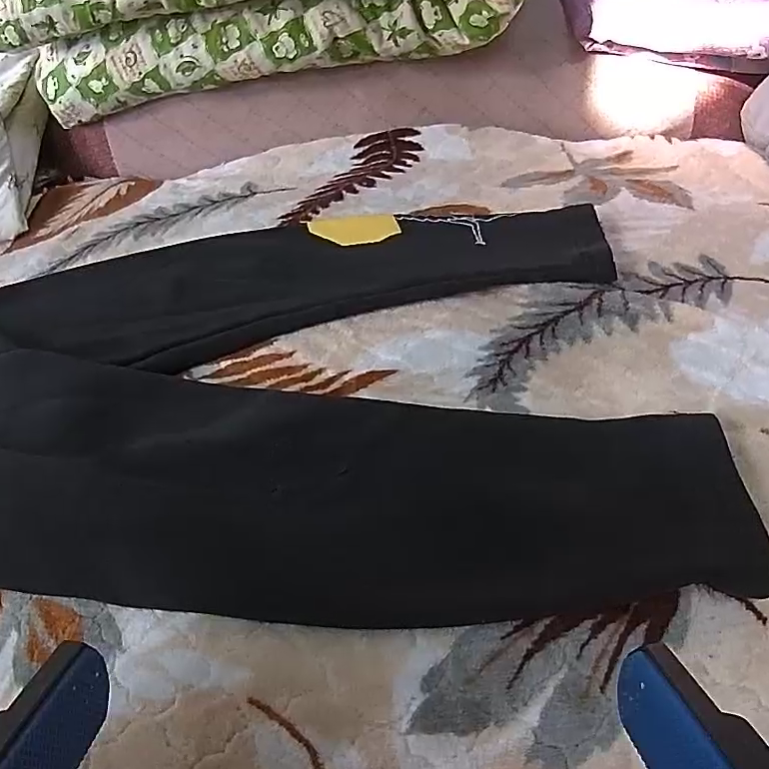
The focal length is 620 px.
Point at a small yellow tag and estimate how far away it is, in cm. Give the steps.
Location: (352, 231)
Edge pixels: (312, 234), (400, 226)
Size in the image = √((400 - 312)² + (234 - 226)²) = 88 px
Physical size ≈ 6.3 cm
Depth = focal length × physical size / size in the image = 620 × 6.3 / 88 = 44.4 cm
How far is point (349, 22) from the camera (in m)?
0.43
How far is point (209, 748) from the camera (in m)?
0.20
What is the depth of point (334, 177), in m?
0.51
